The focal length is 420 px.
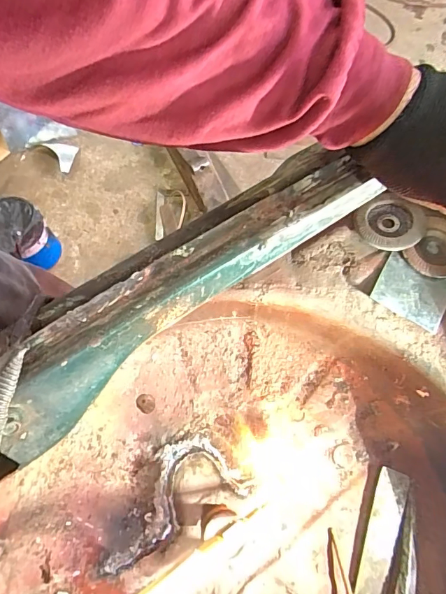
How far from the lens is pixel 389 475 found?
1.880ft

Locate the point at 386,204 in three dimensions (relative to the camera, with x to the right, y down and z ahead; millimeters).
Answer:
(215, -121, 548)

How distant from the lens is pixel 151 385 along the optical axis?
612 millimetres

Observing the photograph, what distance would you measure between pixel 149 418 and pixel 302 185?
0.43m

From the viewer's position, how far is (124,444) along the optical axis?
0.59 meters

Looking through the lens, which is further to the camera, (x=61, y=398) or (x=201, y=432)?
(x=201, y=432)

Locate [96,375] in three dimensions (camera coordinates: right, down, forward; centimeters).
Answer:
(-7.9, 4.9, 26.2)

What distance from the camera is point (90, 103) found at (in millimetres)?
233

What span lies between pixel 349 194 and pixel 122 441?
0.47 m

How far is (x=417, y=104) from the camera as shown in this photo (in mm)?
235

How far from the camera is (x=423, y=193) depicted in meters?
0.25

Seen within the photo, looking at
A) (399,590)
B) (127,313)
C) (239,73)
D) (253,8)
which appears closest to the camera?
(253,8)

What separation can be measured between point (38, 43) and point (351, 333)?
0.46 meters

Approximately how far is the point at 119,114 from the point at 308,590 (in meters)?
0.57

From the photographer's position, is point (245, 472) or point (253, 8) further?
point (245, 472)

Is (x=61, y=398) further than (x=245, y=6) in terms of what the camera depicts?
Yes

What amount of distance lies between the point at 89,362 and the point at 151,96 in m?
0.16

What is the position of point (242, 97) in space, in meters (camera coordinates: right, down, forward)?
(0.011, -0.109, 0.228)

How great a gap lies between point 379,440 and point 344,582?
0.610 ft

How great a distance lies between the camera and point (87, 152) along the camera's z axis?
1676 millimetres

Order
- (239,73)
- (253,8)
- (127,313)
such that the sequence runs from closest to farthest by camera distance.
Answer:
1. (253,8)
2. (239,73)
3. (127,313)

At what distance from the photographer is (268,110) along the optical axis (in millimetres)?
237

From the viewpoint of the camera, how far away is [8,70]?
0.21m
